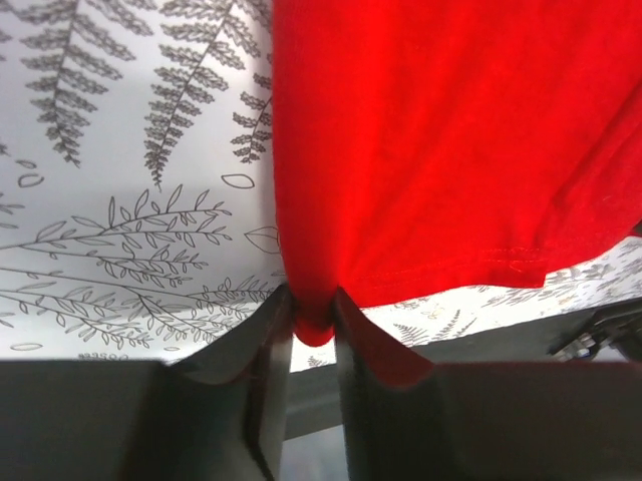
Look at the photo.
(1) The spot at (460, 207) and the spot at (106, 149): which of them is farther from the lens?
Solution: The spot at (460, 207)
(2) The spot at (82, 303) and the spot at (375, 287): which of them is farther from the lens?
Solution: The spot at (375, 287)
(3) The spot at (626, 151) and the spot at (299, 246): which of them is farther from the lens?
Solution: The spot at (626, 151)
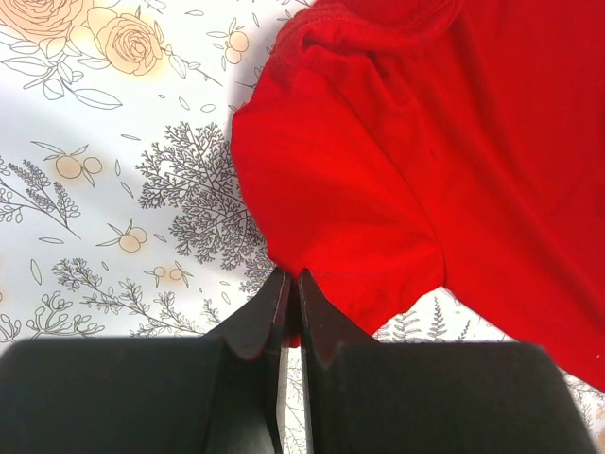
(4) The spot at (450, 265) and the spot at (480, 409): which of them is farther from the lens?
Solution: The spot at (450, 265)
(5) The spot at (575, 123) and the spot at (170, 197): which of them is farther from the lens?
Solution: The spot at (575, 123)
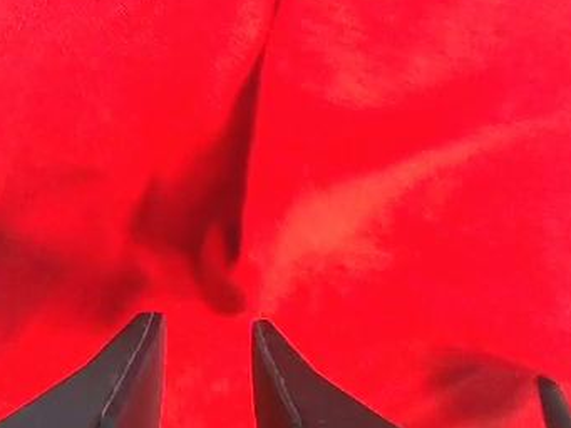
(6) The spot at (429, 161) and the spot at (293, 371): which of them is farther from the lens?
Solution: The spot at (429, 161)
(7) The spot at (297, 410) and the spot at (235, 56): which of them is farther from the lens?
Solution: The spot at (235, 56)
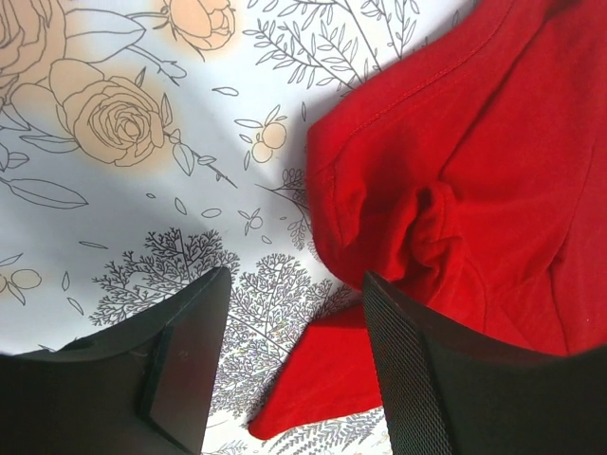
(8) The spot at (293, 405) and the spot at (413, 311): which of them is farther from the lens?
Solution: The spot at (293, 405)
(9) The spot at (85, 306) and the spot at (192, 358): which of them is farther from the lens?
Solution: The spot at (85, 306)
